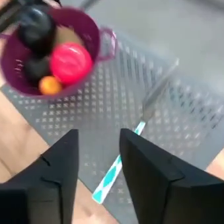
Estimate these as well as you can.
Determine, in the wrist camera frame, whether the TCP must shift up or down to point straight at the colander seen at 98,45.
up

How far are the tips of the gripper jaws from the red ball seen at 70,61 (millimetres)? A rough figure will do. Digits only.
182

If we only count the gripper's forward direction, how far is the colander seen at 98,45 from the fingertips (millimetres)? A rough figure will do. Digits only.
209

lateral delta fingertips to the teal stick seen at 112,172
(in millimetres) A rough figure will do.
right by 29

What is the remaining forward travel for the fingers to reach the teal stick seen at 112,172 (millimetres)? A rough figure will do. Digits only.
142

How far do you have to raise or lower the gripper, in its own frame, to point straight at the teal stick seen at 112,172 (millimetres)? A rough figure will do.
down by 130

